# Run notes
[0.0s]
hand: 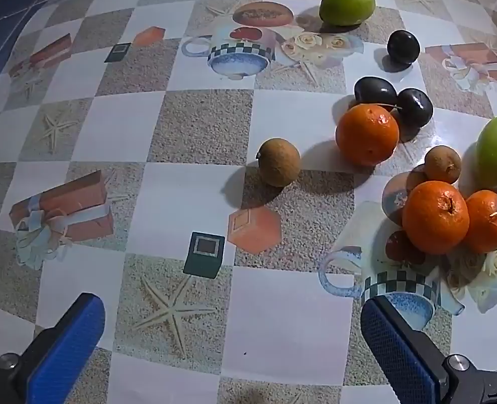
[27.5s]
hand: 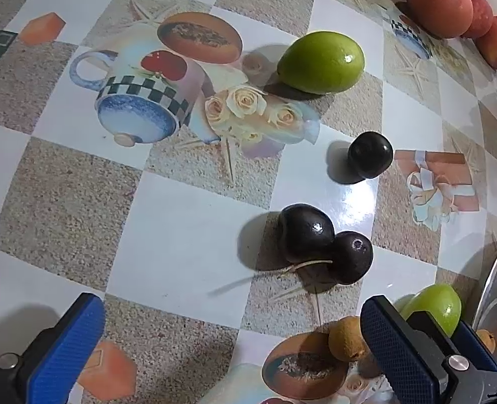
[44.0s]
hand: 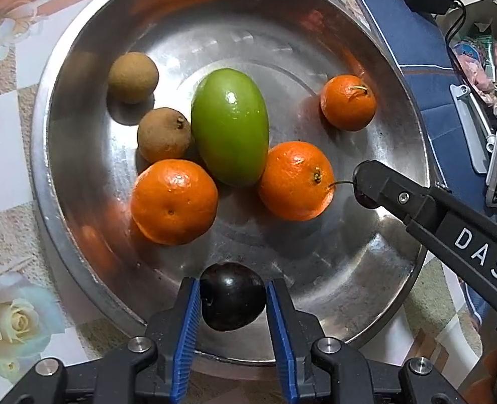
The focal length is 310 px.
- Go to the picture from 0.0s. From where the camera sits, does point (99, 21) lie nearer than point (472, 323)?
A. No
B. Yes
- A
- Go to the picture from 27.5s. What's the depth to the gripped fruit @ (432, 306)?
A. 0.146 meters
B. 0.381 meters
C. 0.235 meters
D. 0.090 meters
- A
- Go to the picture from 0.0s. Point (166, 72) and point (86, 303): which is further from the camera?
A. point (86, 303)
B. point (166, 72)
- B
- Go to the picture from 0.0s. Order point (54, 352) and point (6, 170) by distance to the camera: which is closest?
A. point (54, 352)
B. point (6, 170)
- A
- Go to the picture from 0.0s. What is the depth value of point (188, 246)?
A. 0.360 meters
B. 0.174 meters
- B
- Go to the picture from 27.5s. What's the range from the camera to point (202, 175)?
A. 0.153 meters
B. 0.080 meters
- A
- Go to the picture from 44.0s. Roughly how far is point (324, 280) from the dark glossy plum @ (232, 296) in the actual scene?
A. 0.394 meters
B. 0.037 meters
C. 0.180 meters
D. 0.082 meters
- D
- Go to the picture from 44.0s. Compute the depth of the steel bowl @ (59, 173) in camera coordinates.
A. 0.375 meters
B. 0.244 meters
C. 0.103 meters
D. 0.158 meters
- C
